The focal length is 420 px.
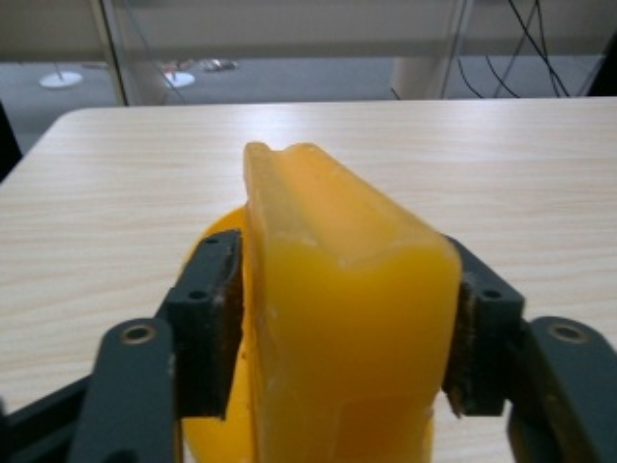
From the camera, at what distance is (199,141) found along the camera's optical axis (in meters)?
0.341

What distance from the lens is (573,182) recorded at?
0.317 m

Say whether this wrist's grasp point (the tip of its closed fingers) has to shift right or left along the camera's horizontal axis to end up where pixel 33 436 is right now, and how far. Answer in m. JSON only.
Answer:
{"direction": "left", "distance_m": 0.045}

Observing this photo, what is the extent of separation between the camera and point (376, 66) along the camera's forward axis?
2.208 meters

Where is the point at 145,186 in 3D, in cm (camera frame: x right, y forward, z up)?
(-11.4, 28.7, 3.2)

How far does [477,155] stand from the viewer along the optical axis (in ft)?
1.117

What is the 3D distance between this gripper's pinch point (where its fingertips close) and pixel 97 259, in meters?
0.169

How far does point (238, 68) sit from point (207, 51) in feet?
2.717

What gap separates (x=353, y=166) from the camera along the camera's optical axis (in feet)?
1.041

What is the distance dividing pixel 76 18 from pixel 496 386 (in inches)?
59.99

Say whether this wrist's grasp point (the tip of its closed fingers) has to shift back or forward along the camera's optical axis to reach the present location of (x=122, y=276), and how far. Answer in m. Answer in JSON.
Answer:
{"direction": "forward", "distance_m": 0.105}

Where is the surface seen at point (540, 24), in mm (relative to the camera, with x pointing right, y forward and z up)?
(717, 1316, 642)

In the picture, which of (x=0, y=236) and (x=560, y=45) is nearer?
(x=0, y=236)

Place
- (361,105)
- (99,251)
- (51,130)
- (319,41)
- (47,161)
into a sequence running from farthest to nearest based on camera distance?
(319,41)
(361,105)
(51,130)
(47,161)
(99,251)

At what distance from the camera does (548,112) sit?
41.5 centimetres

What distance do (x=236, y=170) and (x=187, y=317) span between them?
0.801ft

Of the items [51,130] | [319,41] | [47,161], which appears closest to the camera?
[47,161]

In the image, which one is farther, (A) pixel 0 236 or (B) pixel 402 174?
(B) pixel 402 174

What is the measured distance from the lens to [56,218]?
0.255 metres

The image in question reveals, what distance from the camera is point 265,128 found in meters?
0.363

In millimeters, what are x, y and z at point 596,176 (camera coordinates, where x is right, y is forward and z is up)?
(219, 325, 42)

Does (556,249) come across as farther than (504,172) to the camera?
No

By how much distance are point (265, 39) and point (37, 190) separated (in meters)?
1.194

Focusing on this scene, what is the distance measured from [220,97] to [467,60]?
1013 mm

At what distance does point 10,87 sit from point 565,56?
2361 millimetres

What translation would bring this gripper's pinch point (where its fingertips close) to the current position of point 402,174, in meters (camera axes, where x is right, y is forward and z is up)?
(0.064, 0.198, 0.050)

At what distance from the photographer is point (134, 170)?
0.302 metres
